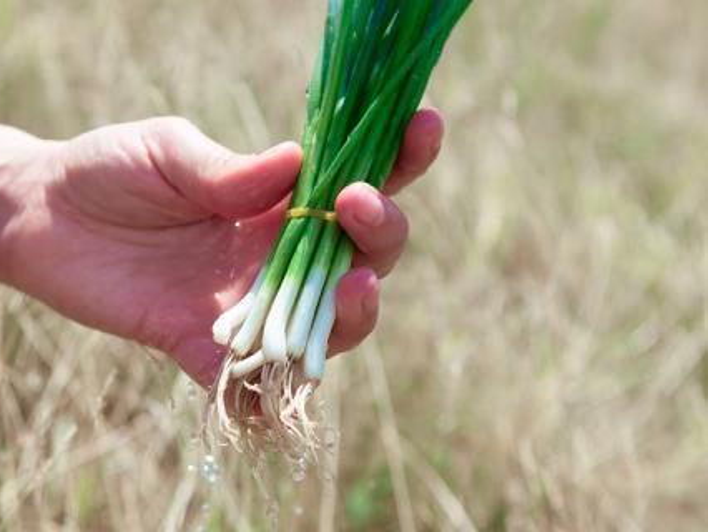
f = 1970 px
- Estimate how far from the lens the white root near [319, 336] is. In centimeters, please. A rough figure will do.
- 66 centimetres
